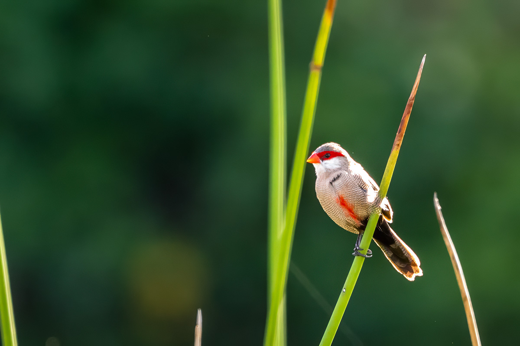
The small bird perched: how wide, in inches? Use a full sentence.
=> A gripper closing on the small bird perched needs an opening of about 1.2 inches.
